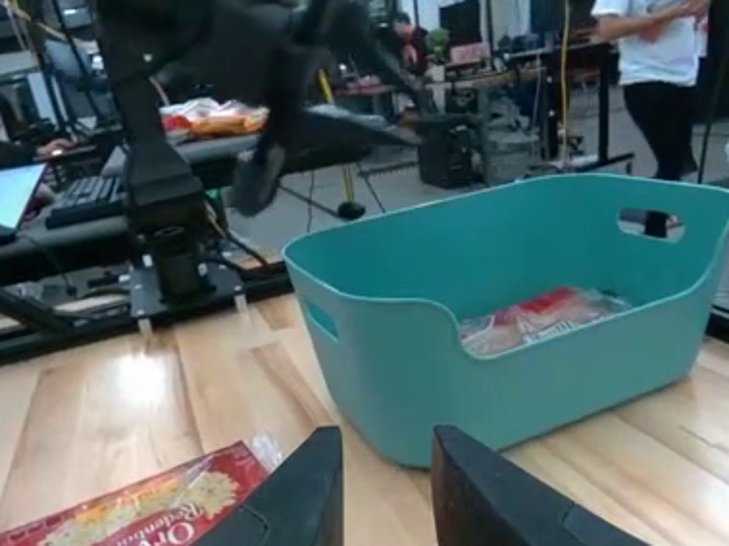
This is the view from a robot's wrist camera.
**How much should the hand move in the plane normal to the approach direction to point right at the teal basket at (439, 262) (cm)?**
7.6 to the right, then 6.5 down

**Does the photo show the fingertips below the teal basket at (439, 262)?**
yes

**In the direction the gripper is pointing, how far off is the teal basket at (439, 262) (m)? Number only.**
0.413

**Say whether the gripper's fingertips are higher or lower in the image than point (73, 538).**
higher

